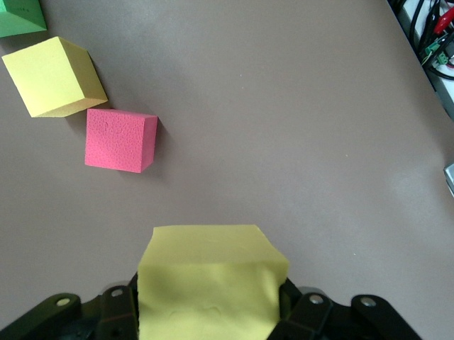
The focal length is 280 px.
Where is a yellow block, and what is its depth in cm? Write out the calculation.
Pixel: (52, 72)
Opposite edges: (19, 91), (92, 64)
Size in the image = √((92 - 19)² + (91 - 64)²) = 78 px
Real size ≈ 8.1 cm
Distance = focal length · real size / size in the image = 280 · 8.1 / 78 = 29.1 cm
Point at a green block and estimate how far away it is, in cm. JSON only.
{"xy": [21, 15], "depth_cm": 27.8}
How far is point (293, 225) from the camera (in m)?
0.39
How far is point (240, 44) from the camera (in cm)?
33.0
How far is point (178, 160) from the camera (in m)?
0.36
